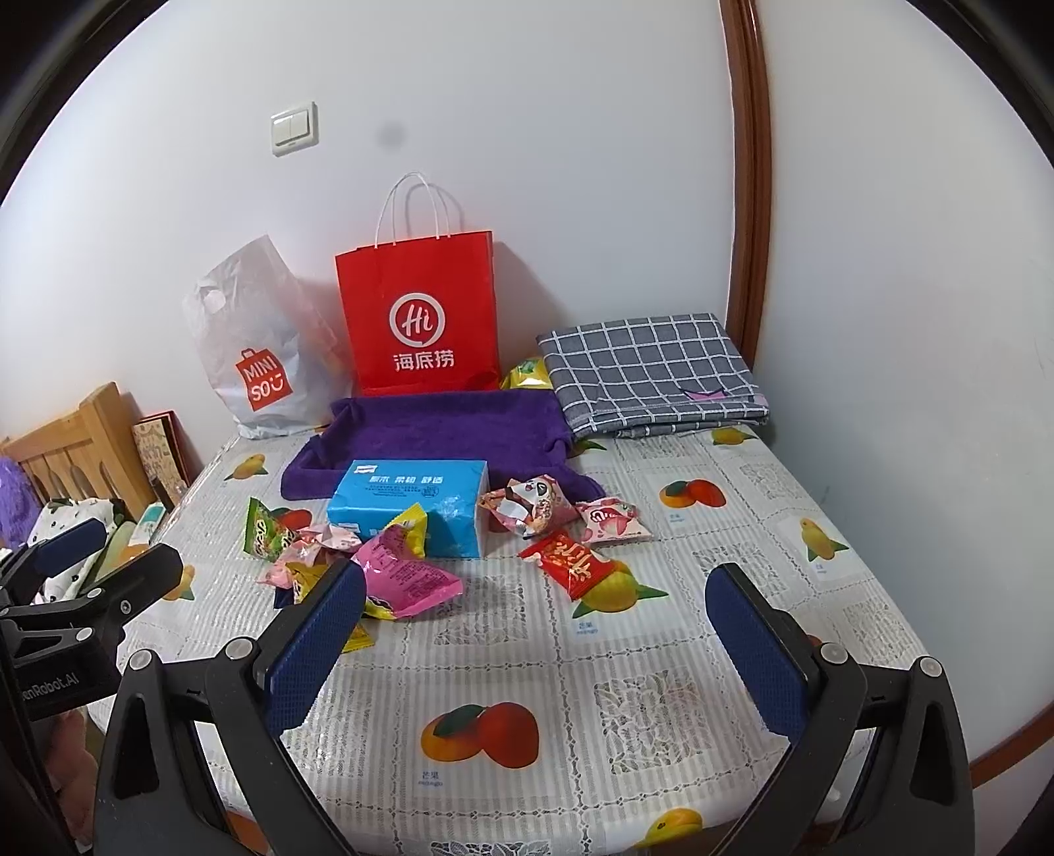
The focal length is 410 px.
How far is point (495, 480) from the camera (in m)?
0.440
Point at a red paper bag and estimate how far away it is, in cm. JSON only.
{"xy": [419, 301], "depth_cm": 54.1}
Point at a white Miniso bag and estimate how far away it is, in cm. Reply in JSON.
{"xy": [269, 351], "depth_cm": 50.8}
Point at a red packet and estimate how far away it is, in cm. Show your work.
Pixel: (561, 557)
Edge pixels: (553, 578), (580, 544)
Span in pixels = √((580 − 553)² + (578 − 544)²) = 43 px
Real span ≈ 3.9 cm
Depth = focal length × real span / span in pixels = 410 × 3.9 / 43 = 37.2 cm
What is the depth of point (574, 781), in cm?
20.1
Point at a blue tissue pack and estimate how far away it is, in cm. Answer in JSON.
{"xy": [375, 492], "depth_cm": 37.6}
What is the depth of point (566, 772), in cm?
20.8
